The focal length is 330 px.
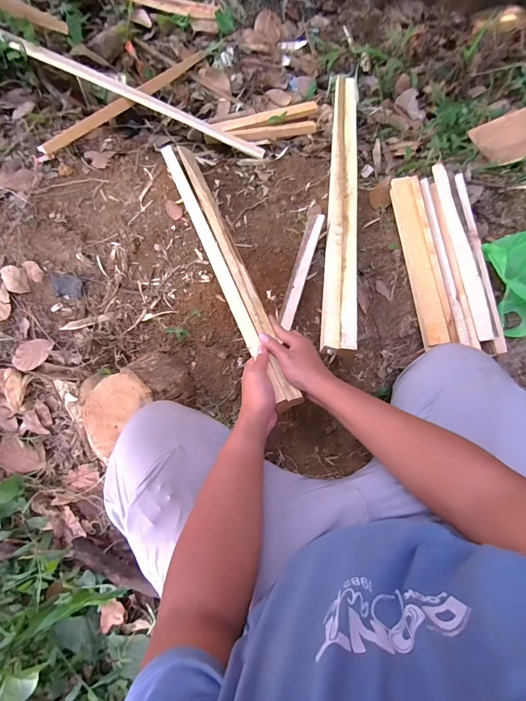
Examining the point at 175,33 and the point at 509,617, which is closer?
the point at 509,617

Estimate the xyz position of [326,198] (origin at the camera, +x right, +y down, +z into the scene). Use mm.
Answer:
(154, -373, 809)

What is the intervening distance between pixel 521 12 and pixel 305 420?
2052 millimetres

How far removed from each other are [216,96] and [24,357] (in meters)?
1.000

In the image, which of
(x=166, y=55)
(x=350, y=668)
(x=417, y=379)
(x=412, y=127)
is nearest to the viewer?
(x=350, y=668)

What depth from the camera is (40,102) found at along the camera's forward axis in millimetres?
937

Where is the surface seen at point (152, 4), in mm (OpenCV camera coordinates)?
(-385, -1206, 1152)

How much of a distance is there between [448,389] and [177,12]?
4.953ft

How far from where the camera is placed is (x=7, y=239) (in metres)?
0.816

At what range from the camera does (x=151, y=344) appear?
0.806 meters

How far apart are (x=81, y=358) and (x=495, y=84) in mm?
1589

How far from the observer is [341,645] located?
0.238 metres

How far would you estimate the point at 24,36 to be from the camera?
91.6 cm

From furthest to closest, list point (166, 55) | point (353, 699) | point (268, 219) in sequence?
point (166, 55)
point (268, 219)
point (353, 699)

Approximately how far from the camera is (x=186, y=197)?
0.739 meters

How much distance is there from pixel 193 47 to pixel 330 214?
901mm

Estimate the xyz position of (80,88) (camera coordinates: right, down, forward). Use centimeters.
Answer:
(-56.0, -80.5, 101.6)

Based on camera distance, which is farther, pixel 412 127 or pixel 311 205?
pixel 412 127

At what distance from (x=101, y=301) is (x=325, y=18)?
1.347 meters

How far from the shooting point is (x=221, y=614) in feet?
1.160

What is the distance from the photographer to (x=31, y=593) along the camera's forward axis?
2.551 feet

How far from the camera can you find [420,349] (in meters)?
0.707

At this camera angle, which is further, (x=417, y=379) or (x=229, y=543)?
(x=417, y=379)
